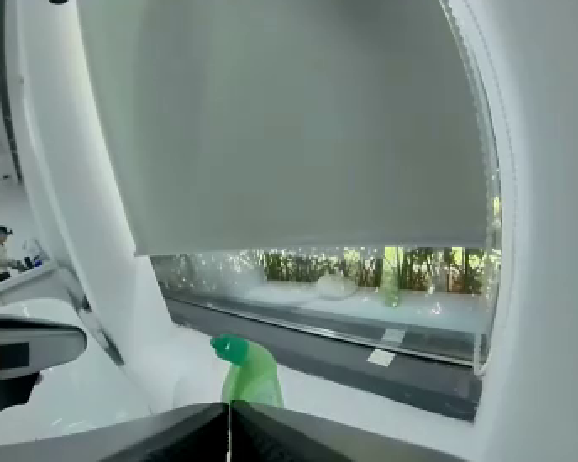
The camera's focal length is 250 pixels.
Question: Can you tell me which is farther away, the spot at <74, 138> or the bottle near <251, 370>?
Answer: spot at <74, 138>

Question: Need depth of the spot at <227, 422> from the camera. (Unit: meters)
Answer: 0.084

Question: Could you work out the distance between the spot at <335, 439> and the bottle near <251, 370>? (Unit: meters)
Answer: 0.233

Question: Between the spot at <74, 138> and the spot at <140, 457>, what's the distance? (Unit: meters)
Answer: 0.862

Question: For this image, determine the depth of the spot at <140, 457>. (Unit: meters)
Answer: 0.043

